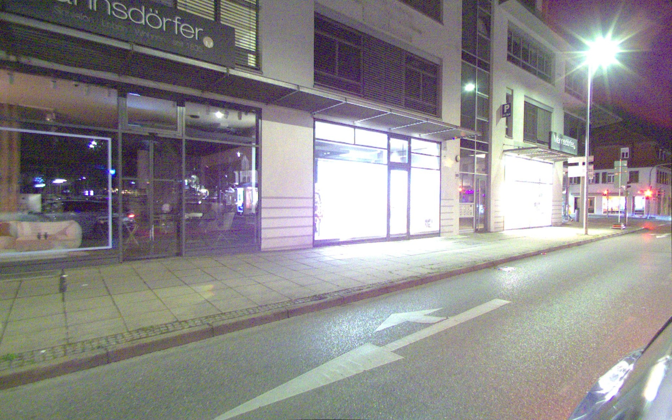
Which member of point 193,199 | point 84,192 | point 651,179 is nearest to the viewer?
point 193,199

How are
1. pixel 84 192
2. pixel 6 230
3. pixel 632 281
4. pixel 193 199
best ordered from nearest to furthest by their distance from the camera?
pixel 632 281, pixel 6 230, pixel 193 199, pixel 84 192

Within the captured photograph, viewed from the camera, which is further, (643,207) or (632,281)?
(643,207)

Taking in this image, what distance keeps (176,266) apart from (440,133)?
32.1 ft

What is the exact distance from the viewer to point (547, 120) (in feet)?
65.1

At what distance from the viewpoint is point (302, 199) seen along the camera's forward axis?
945 centimetres

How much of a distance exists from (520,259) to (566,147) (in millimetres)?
10977

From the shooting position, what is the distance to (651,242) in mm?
13499

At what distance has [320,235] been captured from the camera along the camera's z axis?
34.1 ft

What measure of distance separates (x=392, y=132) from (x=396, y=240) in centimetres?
350

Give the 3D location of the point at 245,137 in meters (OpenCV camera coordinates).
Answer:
(-2.65, -2.02, 10.64)

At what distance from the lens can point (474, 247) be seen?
10396mm

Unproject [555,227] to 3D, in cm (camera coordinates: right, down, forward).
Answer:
(1207, 110, 1872)

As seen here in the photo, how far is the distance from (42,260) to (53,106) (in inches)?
180

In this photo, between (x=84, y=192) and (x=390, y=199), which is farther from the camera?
(x=84, y=192)

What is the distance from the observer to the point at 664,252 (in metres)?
10.7

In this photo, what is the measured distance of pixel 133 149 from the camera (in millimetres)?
13248

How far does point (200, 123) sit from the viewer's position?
10.6 metres

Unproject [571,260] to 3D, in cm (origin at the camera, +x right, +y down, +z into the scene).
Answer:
(629, 137, 912)

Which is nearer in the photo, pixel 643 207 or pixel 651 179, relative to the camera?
pixel 651 179

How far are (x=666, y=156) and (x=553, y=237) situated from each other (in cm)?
4671

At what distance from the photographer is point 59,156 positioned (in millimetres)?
17156

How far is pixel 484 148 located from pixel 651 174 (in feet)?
130
